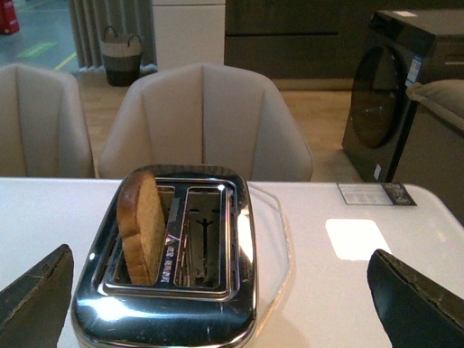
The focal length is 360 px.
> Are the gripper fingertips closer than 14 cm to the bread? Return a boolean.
False
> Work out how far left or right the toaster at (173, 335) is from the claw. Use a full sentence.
Compared with the fingertips, the toaster sits off to the side by 2.0 cm to the left.
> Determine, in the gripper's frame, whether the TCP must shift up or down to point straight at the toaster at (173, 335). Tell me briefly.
Move down.
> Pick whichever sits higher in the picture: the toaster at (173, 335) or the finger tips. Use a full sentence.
In the picture, the finger tips appear higher than the toaster at (173, 335).
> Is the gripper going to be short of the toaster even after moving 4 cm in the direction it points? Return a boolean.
True
